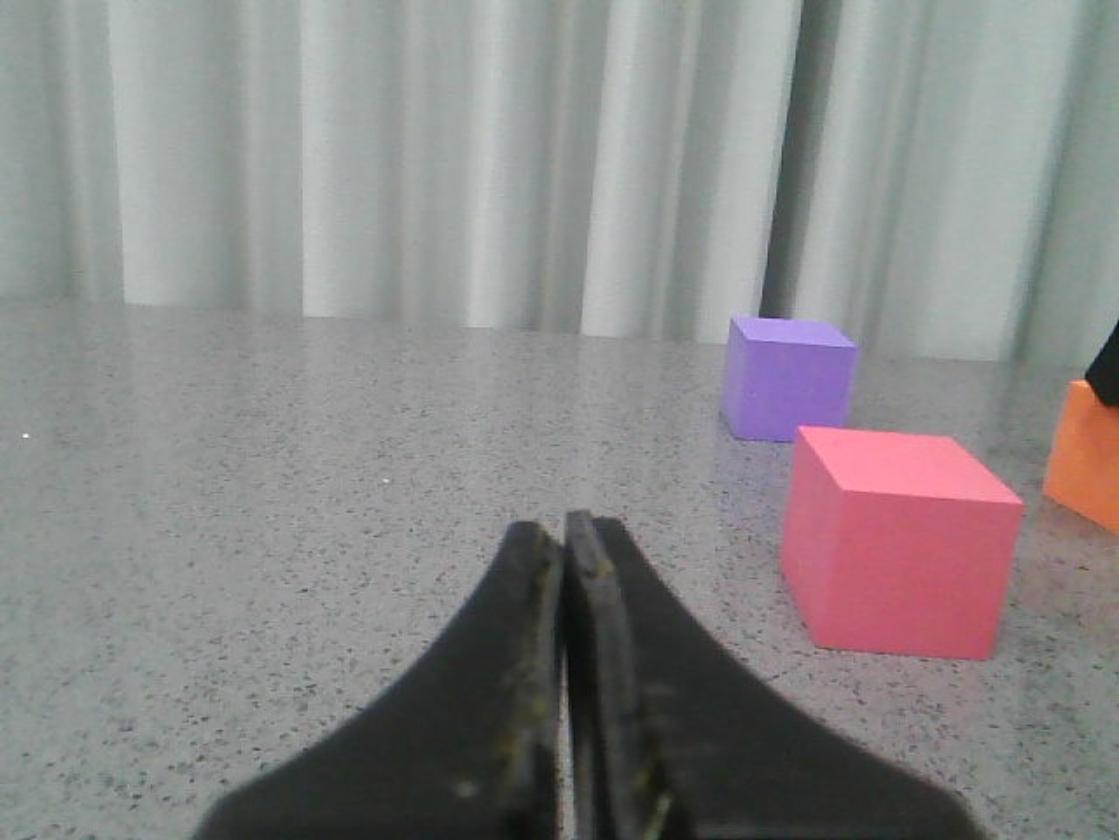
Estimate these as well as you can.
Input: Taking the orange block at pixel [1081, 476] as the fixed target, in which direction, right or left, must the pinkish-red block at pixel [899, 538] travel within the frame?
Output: right
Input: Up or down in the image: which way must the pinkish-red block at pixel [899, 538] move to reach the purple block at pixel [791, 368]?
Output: up
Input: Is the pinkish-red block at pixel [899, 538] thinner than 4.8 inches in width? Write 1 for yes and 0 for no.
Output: 1
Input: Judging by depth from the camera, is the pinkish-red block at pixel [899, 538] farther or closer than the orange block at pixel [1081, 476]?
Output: closer
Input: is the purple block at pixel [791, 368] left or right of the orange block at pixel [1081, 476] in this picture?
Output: left
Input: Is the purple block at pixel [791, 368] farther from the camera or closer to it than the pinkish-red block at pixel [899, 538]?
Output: farther
